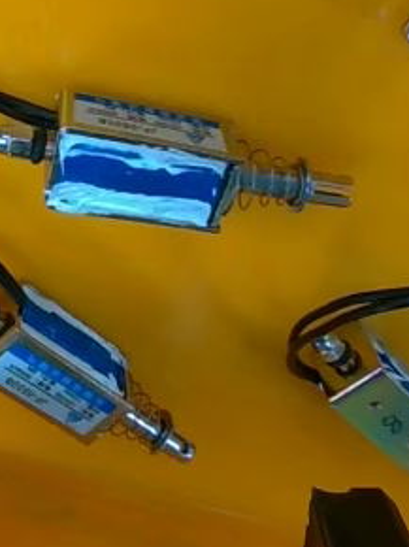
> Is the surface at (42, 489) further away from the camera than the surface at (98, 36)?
yes
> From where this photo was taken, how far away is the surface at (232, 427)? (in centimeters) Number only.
17.4
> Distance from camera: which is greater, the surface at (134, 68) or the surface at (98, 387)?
surface at (98, 387)
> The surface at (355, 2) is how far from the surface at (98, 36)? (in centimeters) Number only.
4.2
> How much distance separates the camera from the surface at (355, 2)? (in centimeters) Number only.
11.6
